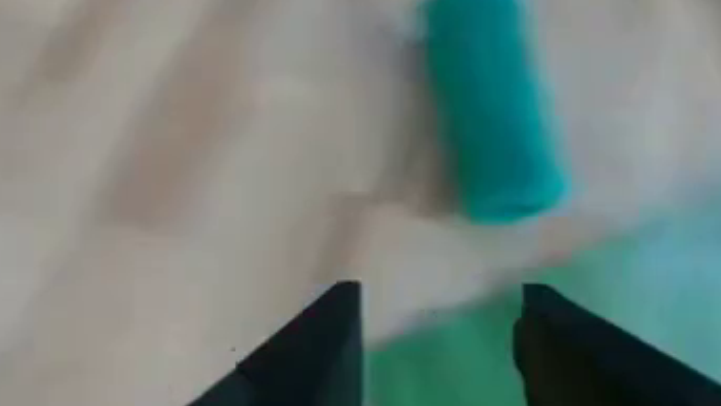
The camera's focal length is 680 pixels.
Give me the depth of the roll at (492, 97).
It's 28.0 cm away.
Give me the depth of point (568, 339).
It's 8.3 cm away.
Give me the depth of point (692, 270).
It's 31.3 cm away.
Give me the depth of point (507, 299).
It's 28.3 cm away.
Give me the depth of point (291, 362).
It's 7.7 cm away.
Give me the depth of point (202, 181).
It's 26.9 cm away.
